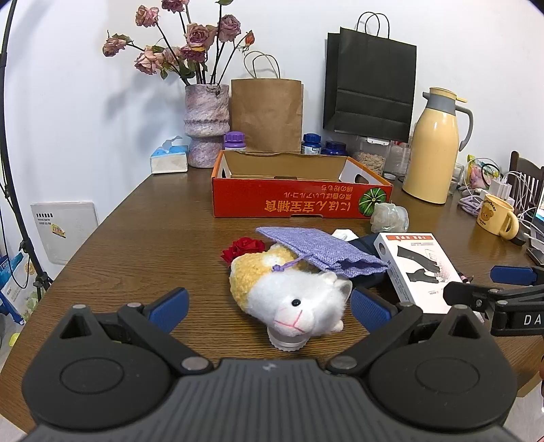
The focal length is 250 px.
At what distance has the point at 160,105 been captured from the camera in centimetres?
68.8

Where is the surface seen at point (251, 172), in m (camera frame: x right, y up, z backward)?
(-0.047, 0.134, -0.615)

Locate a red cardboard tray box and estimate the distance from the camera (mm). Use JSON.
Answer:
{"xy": [299, 197], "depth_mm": 417}

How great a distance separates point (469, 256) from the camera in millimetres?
358

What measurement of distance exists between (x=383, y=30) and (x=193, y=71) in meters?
0.62

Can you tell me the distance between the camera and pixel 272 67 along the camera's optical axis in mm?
658

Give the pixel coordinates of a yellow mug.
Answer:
(495, 216)

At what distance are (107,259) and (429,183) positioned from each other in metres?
0.71

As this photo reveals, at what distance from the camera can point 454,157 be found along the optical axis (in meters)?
0.53

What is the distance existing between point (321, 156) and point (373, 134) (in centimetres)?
19.8

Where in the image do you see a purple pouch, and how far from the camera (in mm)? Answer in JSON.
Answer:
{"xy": [320, 248], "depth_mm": 236}

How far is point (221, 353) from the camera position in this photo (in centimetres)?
20.0

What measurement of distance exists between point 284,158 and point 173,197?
0.919 feet

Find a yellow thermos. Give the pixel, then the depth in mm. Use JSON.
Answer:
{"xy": [434, 150], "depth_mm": 524}

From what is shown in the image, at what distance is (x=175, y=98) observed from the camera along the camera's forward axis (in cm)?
68.4

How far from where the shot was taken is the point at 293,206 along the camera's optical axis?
1.393ft

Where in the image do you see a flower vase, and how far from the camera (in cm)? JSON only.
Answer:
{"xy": [206, 126], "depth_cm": 61.9}

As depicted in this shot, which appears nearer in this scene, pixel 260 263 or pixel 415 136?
pixel 260 263

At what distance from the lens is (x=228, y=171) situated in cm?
58.5

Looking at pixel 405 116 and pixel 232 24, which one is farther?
pixel 405 116

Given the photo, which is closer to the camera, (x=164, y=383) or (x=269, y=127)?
(x=164, y=383)

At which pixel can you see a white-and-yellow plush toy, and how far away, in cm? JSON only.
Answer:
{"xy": [292, 296], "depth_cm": 17.9}

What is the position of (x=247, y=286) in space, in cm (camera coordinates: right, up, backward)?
(-1.9, -5.0, -21.1)
